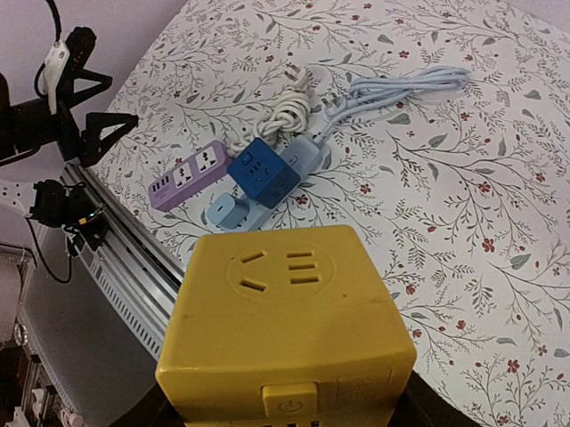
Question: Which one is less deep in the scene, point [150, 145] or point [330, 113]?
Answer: point [330, 113]

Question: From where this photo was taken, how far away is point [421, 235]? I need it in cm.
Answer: 35.6 centimeters

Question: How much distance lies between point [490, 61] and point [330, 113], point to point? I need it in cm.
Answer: 28.0 centimeters

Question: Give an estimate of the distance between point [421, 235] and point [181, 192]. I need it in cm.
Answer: 36.1 centimeters

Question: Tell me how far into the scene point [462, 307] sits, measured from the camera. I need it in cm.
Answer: 31.8 centimeters

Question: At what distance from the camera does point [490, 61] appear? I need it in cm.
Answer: 36.3 centimeters

